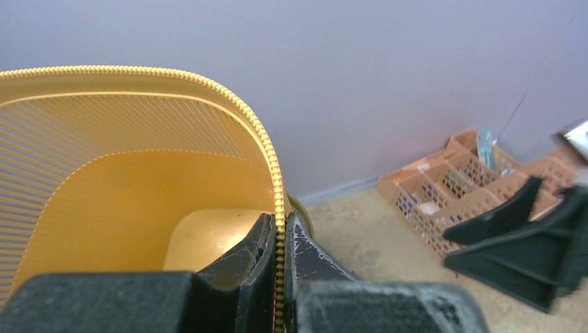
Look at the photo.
Q1. Checking: how far is the yellow basket near (105, 174) from pixel (51, 176)? No need to be exact. Don't use digits.
A1. three centimetres

Q2. Identify whichever of pixel (360, 143) and pixel (57, 173) lies farther from the camera.
A2. pixel (360, 143)

Q3. How far is pixel (204, 153) from me, looking through this camera? No need to be exact. Don't use digits.
A3. twenty centimetres

Q4. Looking at this photo, what's the depth of the yellow basket near (105, 174)? No need to be exact. Don't use digits.
A4. twenty-one centimetres

